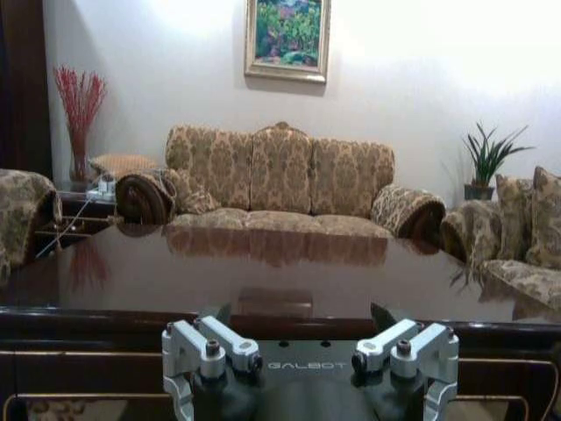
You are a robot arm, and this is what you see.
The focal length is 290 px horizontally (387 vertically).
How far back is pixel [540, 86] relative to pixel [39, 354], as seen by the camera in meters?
2.13 metres farther.
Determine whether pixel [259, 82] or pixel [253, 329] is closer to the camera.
Looks like pixel [253, 329].
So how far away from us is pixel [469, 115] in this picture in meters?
It's 2.89 metres away.
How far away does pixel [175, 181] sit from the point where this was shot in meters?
I'd estimate 2.07 metres.
